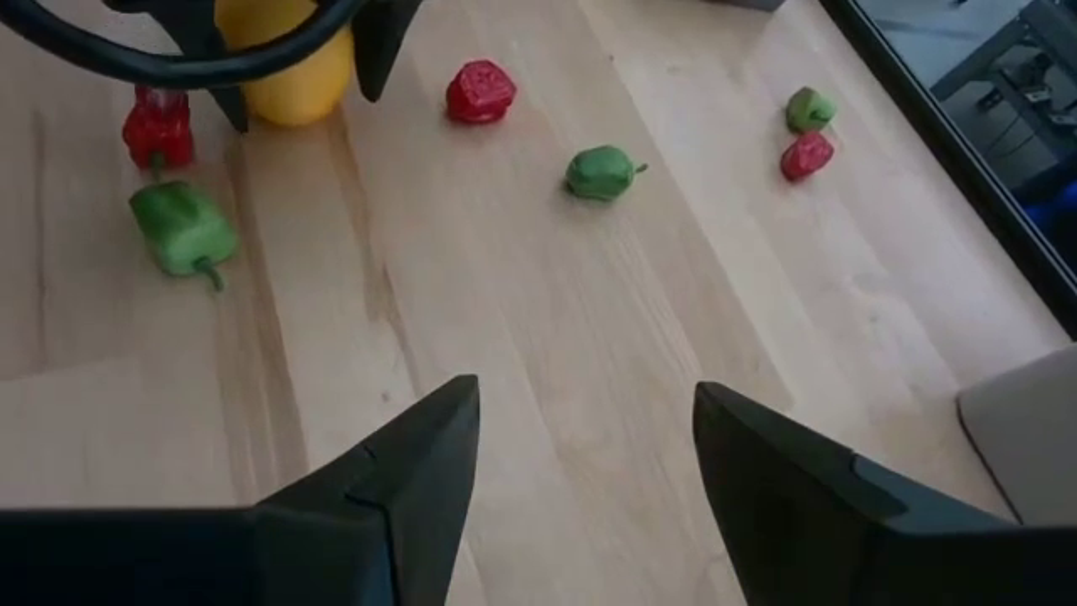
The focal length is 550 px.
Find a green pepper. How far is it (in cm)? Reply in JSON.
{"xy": [192, 241], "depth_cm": 19.9}
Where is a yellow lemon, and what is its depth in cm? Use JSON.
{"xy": [293, 95], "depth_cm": 23.8}
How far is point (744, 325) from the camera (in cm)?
30.5
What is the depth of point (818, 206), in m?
0.38
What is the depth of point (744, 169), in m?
0.37
